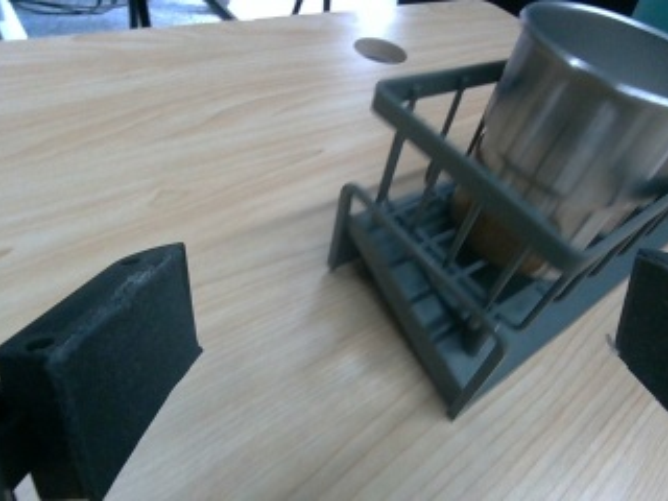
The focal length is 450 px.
How far apart are pixel 155,470 and the steel cup seen at 589,147 in real space, point to point? No need to be exact.
Answer: Roughly 18 cm in a straight line.
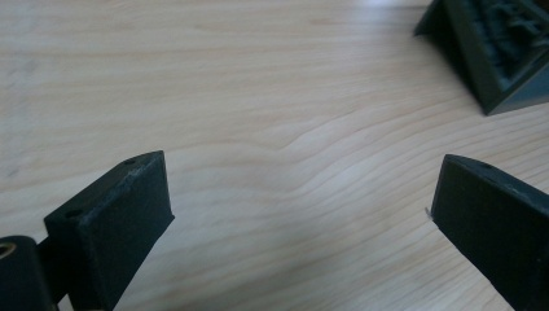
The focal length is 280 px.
How far apart are the rack seen at 499,58 and pixel 112,136 in real space, point to point? No need to be exact.
Answer: Roughly 25 cm in a straight line.
